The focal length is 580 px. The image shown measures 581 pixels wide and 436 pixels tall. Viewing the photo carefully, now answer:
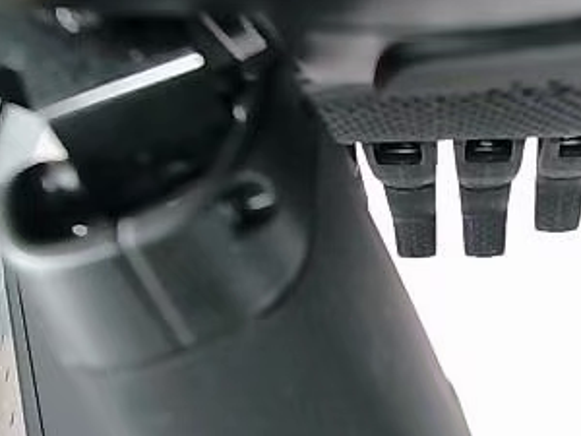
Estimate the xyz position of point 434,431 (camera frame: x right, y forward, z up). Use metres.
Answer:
(0.017, 0.065, -0.025)

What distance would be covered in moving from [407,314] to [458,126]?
0.032m

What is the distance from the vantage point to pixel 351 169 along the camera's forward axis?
6.6 centimetres

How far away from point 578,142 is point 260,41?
0.086m

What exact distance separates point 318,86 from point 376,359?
0.030 meters

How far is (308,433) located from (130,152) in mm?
32

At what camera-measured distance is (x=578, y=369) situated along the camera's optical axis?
51.8 cm

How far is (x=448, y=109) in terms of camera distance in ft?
0.255

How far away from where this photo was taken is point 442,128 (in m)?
0.086

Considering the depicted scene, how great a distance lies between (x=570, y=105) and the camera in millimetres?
71

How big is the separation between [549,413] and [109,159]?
1.889 ft

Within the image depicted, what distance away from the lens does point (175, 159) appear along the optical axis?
57 mm

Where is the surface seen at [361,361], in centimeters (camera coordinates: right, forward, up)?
(0.7, 6.0, -1.5)

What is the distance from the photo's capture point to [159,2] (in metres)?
0.054

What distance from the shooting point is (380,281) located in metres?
0.064

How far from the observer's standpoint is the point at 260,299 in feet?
0.183

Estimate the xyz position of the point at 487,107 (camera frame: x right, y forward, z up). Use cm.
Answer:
(2.6, 7.6, 1.5)
